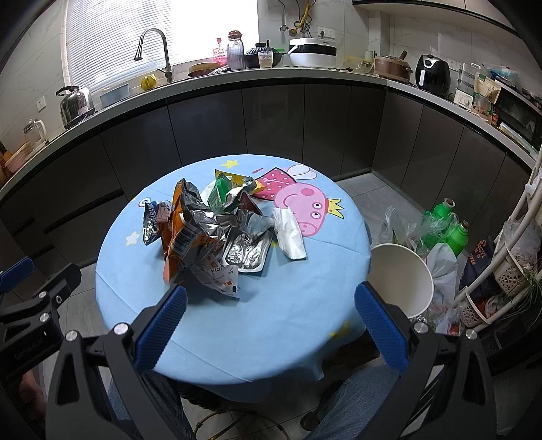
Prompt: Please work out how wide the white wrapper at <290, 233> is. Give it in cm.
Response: 4.3 centimetres

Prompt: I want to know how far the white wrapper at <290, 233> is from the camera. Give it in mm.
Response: 345 millimetres

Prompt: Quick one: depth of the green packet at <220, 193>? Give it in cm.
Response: 32.4 centimetres

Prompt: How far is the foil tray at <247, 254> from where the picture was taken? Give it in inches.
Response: 12.7 inches

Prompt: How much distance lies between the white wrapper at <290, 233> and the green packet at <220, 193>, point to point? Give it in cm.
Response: 13.2 centimetres

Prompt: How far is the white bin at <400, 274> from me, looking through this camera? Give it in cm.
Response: 48.1 centimetres

